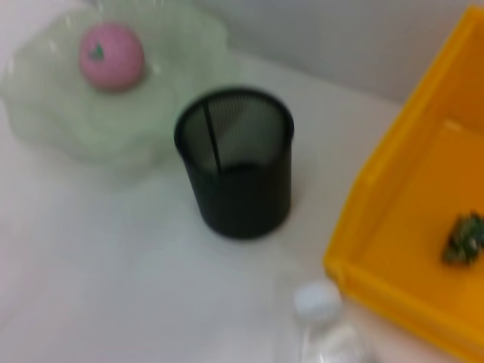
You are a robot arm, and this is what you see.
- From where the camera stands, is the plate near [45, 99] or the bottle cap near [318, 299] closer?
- The bottle cap.
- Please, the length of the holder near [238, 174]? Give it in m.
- Around 0.12 m.
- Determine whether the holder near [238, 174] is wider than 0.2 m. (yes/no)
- No.
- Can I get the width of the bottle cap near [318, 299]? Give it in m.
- Around 0.04 m.
